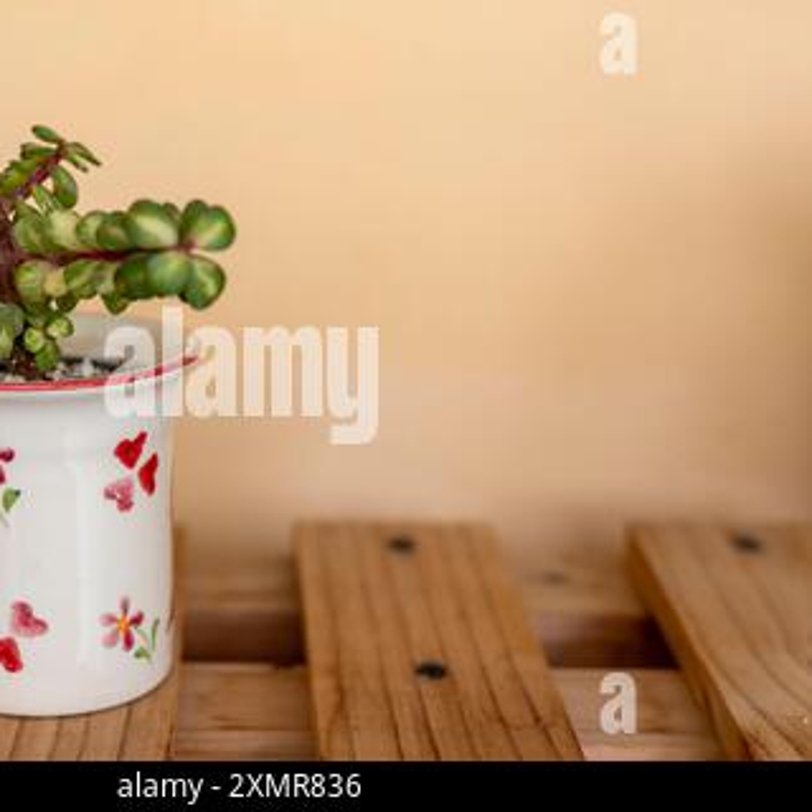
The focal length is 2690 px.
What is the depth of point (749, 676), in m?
0.71
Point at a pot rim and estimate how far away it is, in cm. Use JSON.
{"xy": [26, 384], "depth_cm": 66.4}
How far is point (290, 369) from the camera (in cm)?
82.2
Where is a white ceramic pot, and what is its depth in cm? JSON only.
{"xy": [41, 534], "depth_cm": 68.3}
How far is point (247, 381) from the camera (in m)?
0.82
